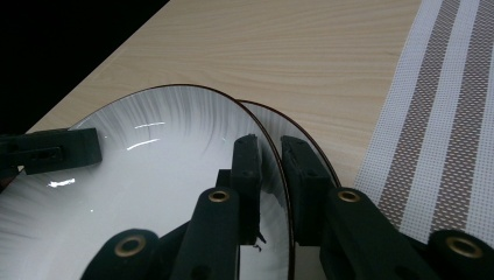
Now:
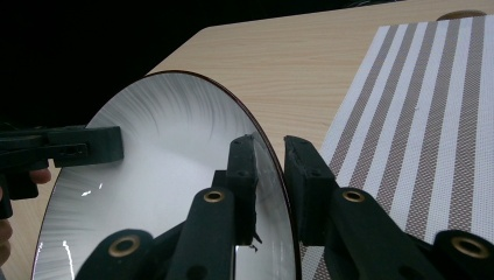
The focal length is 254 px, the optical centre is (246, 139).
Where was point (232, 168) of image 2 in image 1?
on the gripper
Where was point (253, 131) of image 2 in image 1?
moved
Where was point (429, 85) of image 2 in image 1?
out of view
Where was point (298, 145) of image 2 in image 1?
on the gripper
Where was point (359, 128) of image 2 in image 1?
[449, 54]
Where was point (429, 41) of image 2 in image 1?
out of view
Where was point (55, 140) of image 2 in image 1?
moved
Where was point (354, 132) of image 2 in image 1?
[442, 59]
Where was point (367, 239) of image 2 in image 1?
on the gripper
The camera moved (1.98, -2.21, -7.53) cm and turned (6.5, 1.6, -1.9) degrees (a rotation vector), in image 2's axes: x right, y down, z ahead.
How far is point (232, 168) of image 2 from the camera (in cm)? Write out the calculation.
Same point in image 1: it moves with the camera, so can't triangulate
Estimated depth ≈ 7.9 cm
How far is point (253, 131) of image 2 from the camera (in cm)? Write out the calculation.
Same point in image 1: it moved, so can't triangulate
Estimated depth ≈ 10.9 cm
